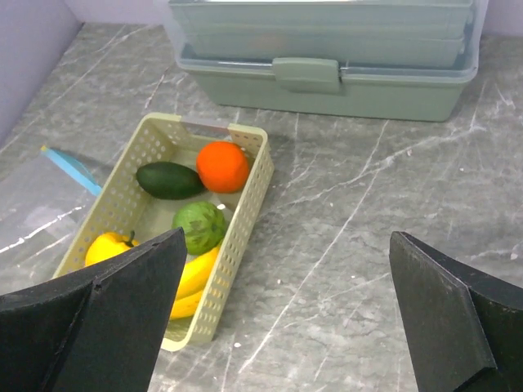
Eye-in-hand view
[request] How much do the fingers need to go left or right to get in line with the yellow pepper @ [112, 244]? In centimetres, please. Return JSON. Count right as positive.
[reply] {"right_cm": -24.3}
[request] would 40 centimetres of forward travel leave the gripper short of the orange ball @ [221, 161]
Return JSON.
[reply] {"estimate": false}
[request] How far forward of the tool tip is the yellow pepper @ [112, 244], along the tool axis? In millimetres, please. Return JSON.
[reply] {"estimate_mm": 166}
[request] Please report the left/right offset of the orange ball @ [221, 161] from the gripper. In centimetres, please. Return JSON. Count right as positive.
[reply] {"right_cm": -10.6}
